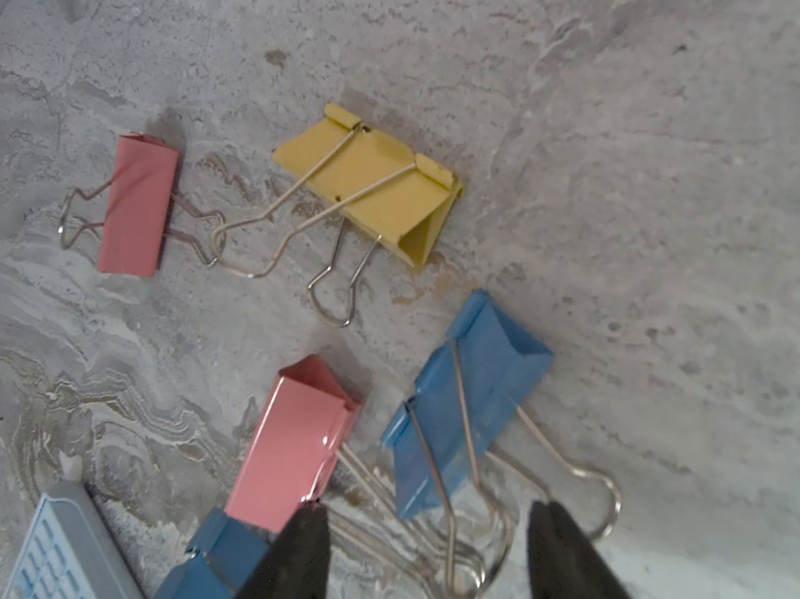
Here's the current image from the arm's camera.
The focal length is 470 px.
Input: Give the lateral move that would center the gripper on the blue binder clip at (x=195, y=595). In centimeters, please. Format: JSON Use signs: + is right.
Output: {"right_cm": -7.1}
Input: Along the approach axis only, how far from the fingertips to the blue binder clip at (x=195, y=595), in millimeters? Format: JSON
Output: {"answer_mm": 21}
